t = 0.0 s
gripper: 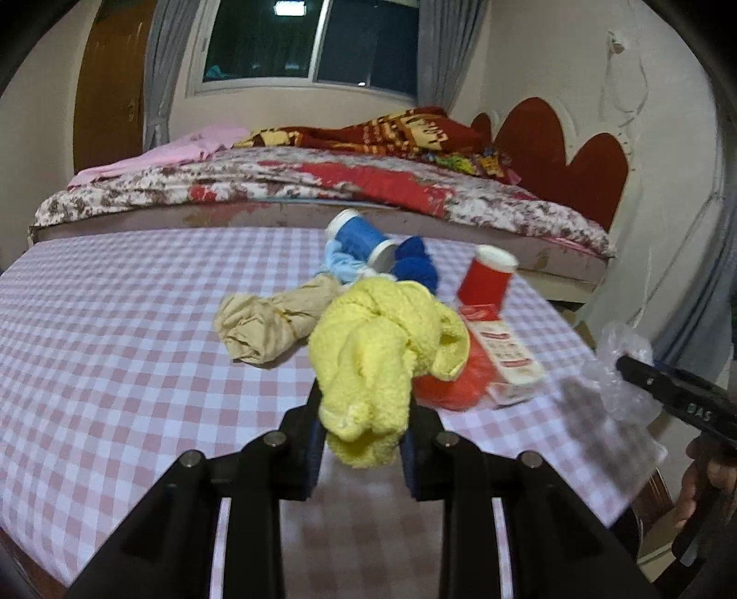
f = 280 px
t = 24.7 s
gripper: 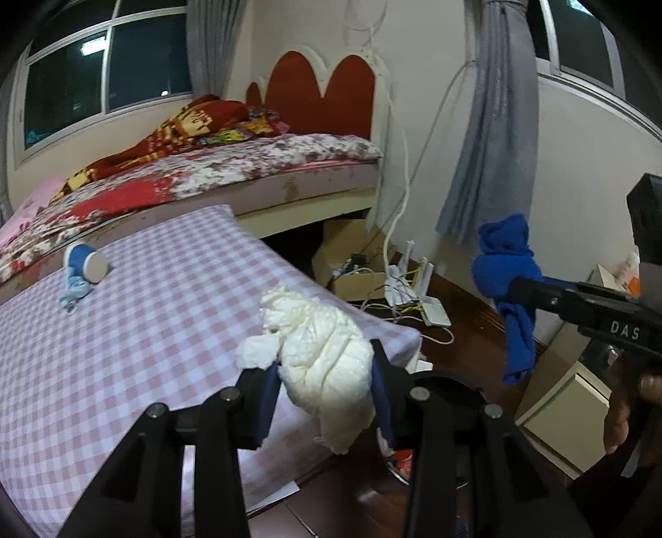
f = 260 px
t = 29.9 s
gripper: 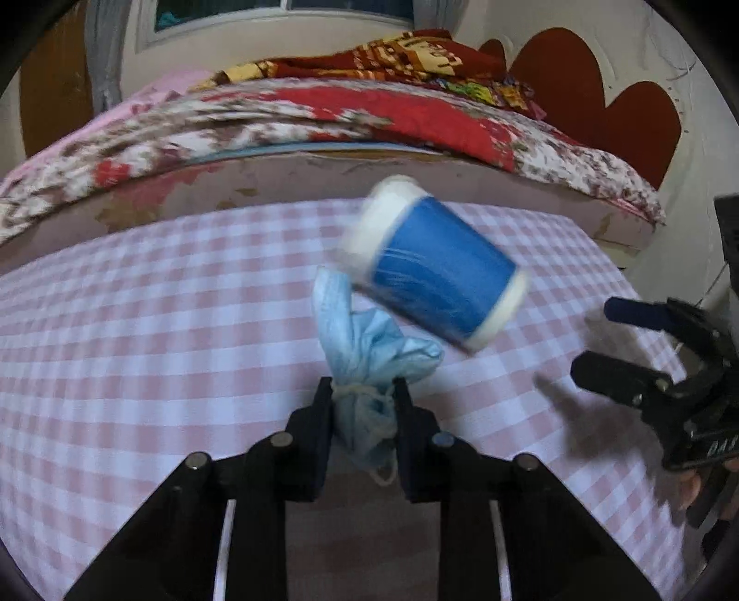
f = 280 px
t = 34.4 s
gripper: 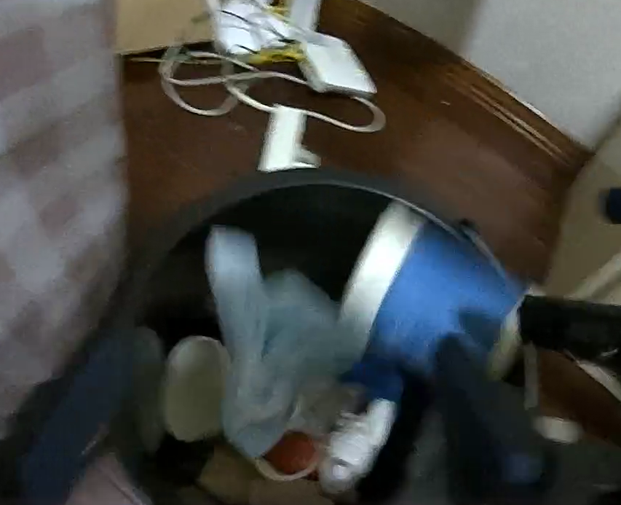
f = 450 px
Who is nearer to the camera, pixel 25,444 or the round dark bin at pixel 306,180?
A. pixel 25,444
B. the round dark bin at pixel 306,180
A. pixel 25,444
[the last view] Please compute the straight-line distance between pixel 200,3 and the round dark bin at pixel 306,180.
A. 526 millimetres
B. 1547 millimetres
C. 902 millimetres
A. 526 millimetres
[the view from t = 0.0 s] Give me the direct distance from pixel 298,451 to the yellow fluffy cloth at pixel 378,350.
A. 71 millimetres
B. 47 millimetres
B. 47 millimetres
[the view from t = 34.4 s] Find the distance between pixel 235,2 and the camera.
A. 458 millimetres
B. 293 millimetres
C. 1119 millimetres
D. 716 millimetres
D. 716 millimetres
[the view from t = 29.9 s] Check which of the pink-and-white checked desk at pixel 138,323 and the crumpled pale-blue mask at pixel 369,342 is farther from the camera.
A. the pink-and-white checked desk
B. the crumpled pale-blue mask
A. the pink-and-white checked desk
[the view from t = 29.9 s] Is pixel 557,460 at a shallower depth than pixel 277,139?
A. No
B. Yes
B. Yes
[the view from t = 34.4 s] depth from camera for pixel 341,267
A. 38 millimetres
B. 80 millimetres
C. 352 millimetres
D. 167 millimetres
C. 352 millimetres
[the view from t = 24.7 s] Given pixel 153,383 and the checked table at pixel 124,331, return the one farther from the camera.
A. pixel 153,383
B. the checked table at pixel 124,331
B. the checked table at pixel 124,331
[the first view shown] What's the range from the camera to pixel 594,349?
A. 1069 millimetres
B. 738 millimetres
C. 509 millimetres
B. 738 millimetres
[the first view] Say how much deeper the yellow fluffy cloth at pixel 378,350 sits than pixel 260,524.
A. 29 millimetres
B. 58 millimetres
B. 58 millimetres
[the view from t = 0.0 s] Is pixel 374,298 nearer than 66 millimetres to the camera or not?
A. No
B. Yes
A. No
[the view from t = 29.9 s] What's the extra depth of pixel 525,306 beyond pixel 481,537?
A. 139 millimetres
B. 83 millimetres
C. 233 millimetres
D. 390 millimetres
A. 139 millimetres
